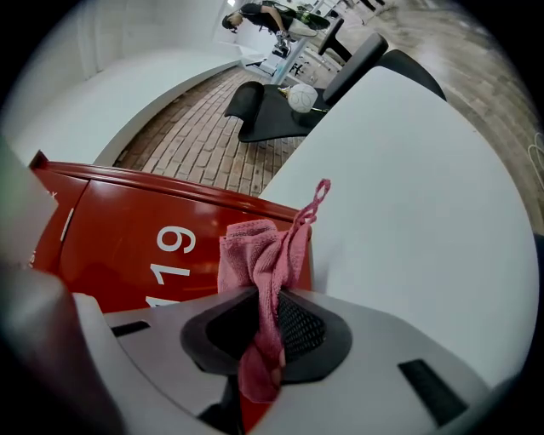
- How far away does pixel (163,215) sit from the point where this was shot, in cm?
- 9.8 centimetres
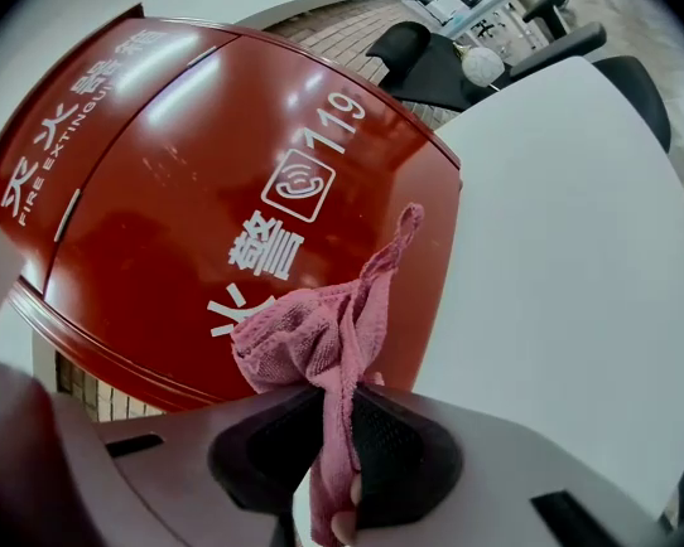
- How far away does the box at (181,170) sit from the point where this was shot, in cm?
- 8.6 centimetres
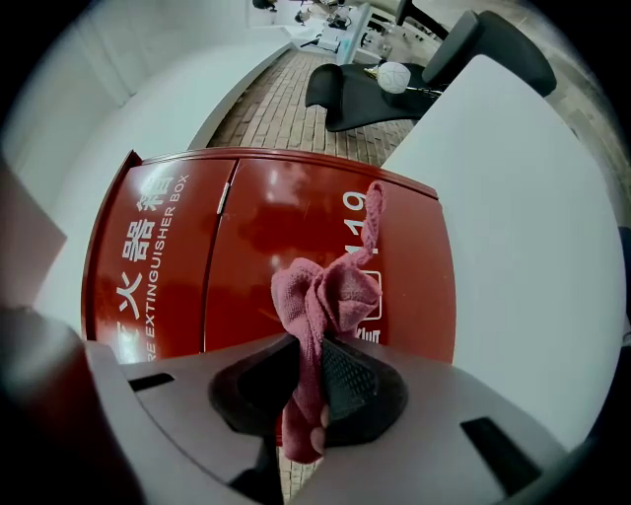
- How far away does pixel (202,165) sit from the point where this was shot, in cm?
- 13.1 centimetres
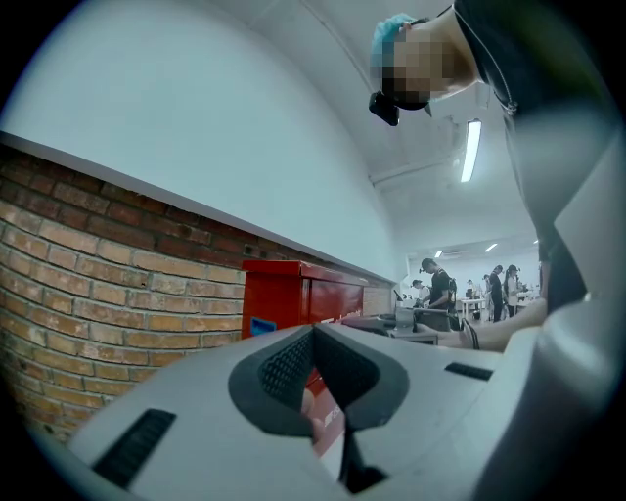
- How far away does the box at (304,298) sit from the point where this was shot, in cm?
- 23.2 centimetres
